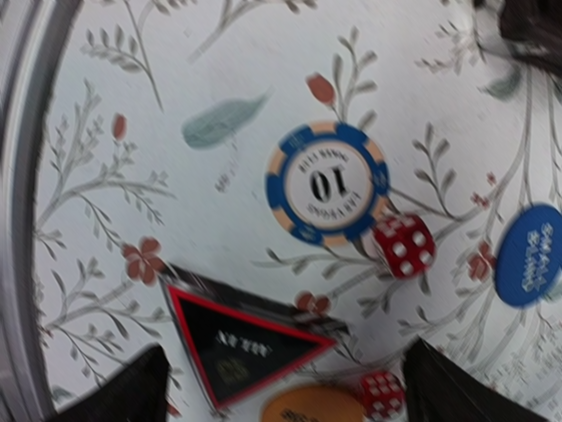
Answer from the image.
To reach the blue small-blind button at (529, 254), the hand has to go right.
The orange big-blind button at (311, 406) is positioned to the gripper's right.
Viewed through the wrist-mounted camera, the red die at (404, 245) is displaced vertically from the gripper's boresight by 4.2 centimeters up.
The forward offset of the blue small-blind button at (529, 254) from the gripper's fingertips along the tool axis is 1.7 centimeters.
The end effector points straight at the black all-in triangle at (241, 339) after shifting 1.5 centimeters left and 0.6 centimeters up.
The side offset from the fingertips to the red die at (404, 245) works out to 3.5 centimeters right.
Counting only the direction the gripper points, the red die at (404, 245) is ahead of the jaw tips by 0.8 centimeters.
